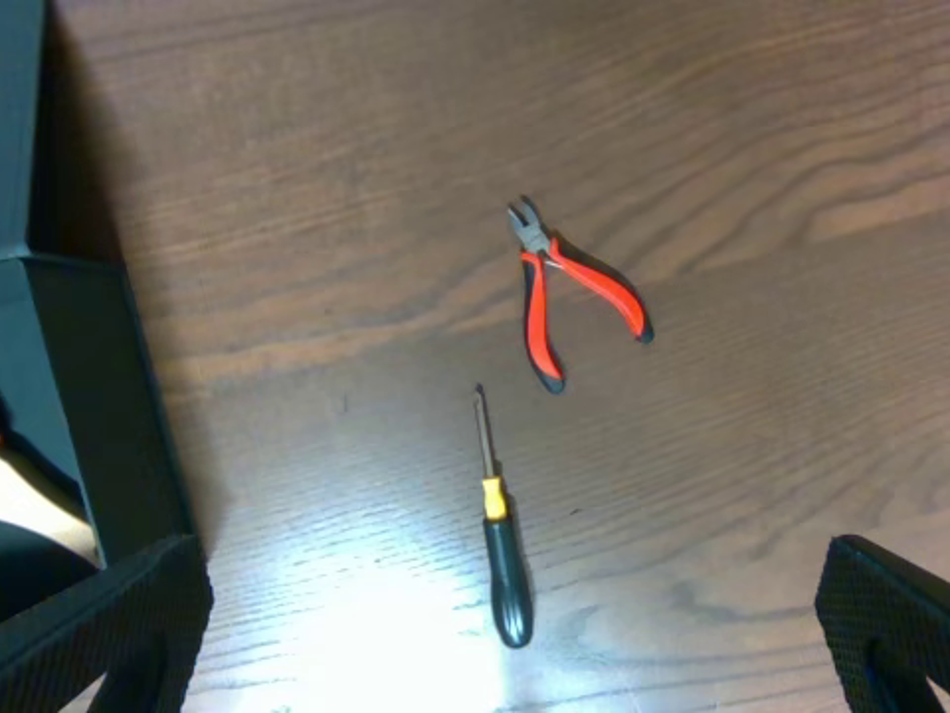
> Report fingertip-to-red pliers at (547, 250) range.
Measured from the fingertips, the red pliers at (547, 250) are 28.7 centimeters away.
> relative position of the screwdriver at (511, 591) wrt fingertips in gripper coords
The end effector reaches the screwdriver at (511, 591) with its fingertips after moving 0.0 centimeters right, 20.6 centimeters down and 20.8 centimeters forward.
